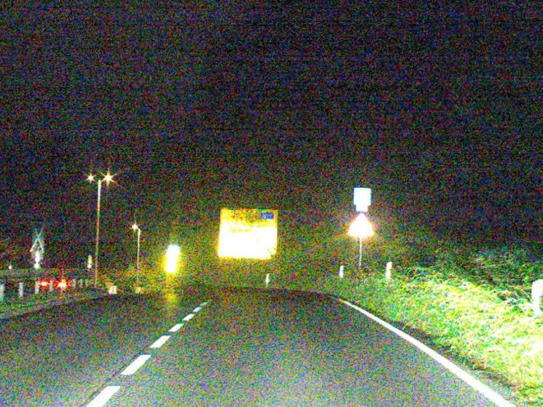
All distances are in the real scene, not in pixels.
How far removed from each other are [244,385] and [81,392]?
74.4 inches

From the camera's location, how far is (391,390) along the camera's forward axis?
21150 mm

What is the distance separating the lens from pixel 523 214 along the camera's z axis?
1344 inches

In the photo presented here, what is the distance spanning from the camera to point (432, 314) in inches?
1474

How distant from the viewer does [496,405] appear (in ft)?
64.2

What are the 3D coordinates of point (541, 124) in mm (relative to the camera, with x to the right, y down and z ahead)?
(3636, -1053, 29838)

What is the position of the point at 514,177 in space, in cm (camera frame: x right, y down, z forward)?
(365, -39, 3336)

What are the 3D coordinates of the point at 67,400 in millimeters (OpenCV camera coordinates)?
(-1839, 1764, 19966)

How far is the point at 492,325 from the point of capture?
2535cm

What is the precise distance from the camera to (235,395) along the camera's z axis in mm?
20693

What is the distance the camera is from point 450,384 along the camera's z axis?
867 inches

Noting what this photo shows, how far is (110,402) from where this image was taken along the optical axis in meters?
19.9

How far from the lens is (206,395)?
816 inches
